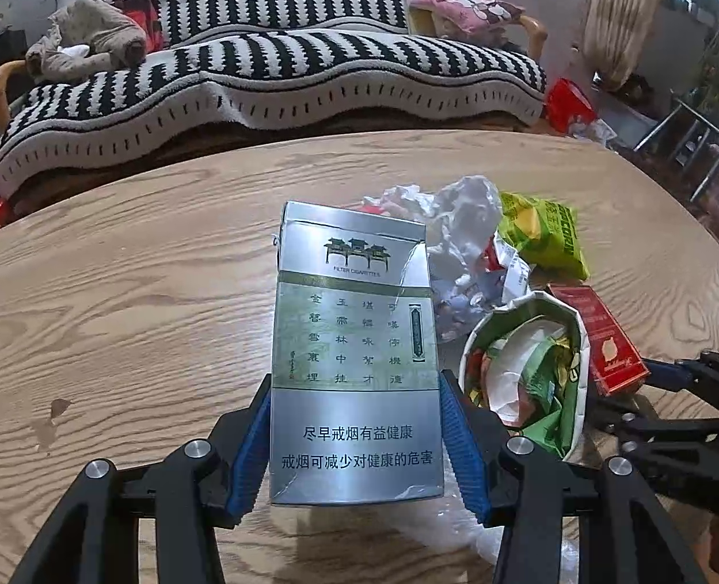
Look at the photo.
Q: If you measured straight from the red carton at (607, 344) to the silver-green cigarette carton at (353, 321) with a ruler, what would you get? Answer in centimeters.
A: 18.7 cm.
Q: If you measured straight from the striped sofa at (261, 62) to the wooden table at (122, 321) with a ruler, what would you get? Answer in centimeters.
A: 70.5 cm.
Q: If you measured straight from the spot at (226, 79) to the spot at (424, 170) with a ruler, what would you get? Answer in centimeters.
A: 55.7 cm.
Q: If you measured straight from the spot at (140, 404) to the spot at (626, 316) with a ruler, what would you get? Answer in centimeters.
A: 37.2 cm.
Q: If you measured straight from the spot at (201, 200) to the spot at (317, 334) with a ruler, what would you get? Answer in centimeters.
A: 25.9 cm.
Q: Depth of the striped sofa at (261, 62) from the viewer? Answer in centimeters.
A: 65.6 cm.
